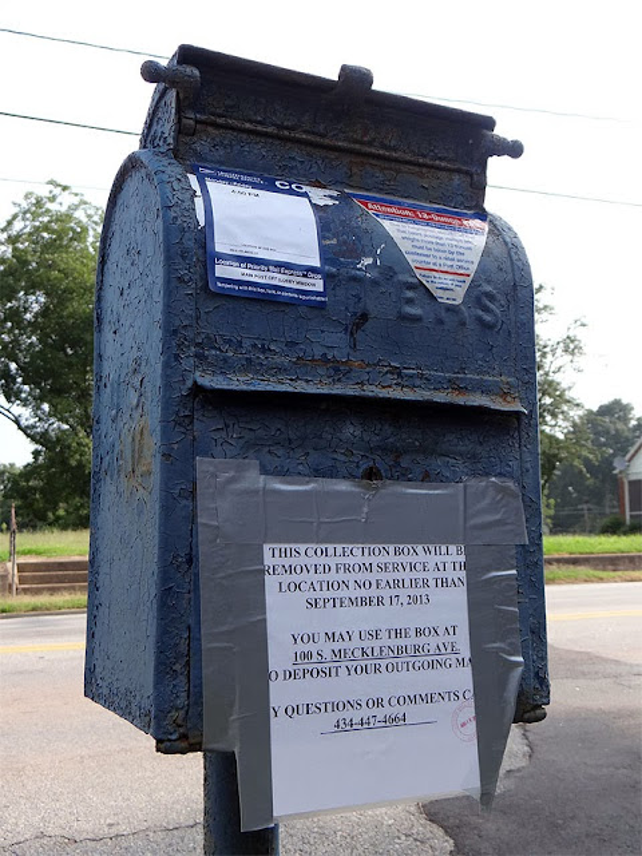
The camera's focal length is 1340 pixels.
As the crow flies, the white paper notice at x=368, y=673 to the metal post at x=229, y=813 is 0.21 metres.
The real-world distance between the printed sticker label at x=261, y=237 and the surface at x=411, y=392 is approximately 0.21 metres.
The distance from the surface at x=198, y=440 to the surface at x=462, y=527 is 0.28 metres.
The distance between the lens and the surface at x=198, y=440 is 1.20 metres.
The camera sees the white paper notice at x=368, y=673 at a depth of 1.23 metres.
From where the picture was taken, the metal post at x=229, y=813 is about 1.29 metres away.
